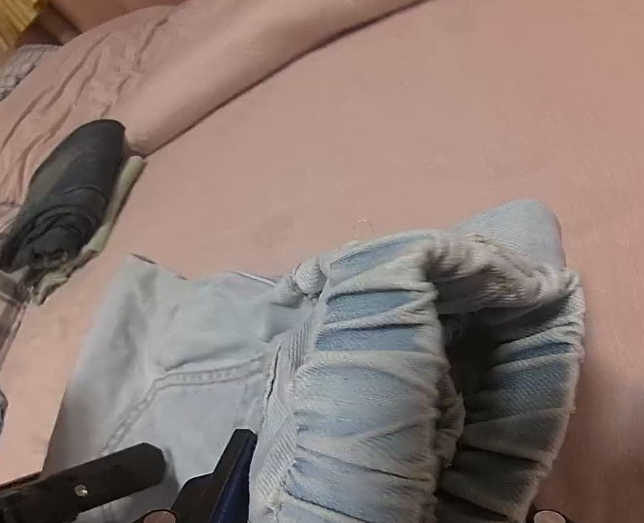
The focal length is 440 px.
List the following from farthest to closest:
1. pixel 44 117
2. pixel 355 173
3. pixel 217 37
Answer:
pixel 44 117
pixel 217 37
pixel 355 173

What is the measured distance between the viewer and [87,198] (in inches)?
19.08

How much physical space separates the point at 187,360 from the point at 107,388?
0.053 metres

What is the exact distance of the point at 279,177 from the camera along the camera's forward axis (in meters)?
0.298

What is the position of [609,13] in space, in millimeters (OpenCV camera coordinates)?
(183, -176, 210)

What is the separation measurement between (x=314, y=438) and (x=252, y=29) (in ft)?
1.575

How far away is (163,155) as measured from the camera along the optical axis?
551 millimetres

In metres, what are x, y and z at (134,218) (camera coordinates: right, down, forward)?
(-0.214, -0.054, 0.467)

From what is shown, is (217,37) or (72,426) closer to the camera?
(72,426)

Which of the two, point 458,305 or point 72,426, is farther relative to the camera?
point 72,426

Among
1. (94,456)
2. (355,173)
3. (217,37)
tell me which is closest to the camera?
(94,456)

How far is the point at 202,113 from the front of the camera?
52.3 centimetres

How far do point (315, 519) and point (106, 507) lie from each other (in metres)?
0.144

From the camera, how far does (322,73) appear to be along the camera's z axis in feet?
1.259

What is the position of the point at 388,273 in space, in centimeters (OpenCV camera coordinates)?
(1.1, 0.2, 7.1)

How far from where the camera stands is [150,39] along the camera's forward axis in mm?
920

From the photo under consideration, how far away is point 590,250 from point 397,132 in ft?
0.472

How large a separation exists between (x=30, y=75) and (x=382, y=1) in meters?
0.963

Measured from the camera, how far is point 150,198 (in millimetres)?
473

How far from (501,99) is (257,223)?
16.3 centimetres

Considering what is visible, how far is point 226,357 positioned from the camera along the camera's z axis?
164 mm

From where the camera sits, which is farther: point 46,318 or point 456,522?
point 46,318

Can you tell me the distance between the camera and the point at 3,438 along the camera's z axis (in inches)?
15.41
